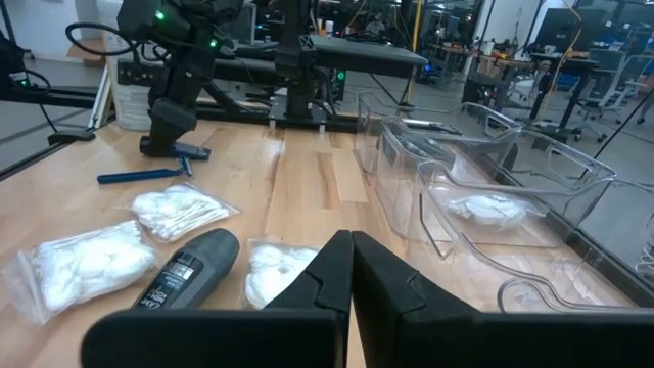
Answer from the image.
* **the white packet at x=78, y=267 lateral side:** Left
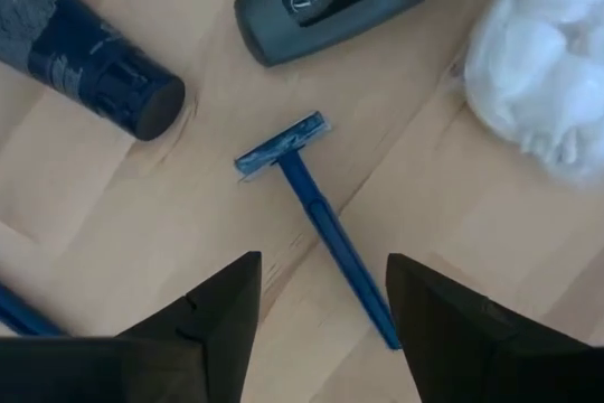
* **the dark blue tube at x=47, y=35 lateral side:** Left
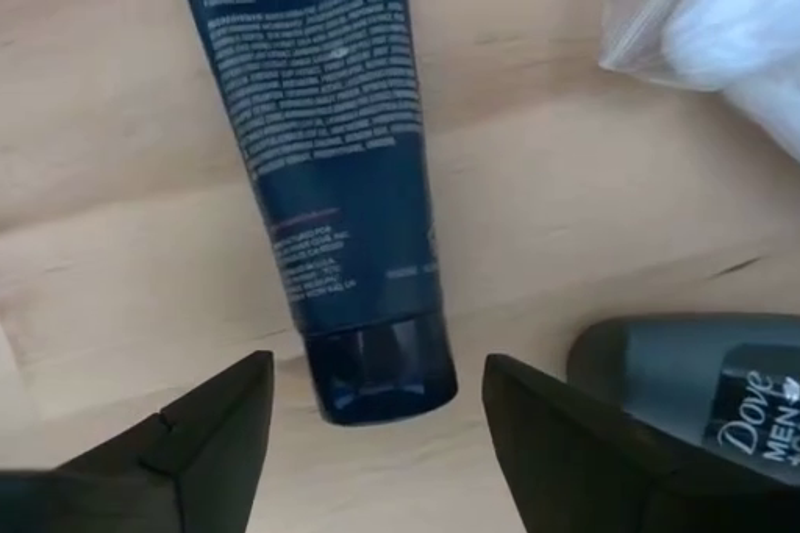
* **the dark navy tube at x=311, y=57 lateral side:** Left
